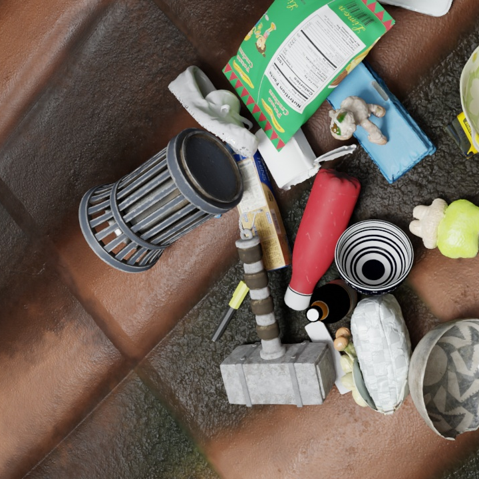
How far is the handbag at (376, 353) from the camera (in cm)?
95.9
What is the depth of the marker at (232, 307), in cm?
107.4
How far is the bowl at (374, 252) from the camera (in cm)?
96.2
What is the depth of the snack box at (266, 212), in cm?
102.3
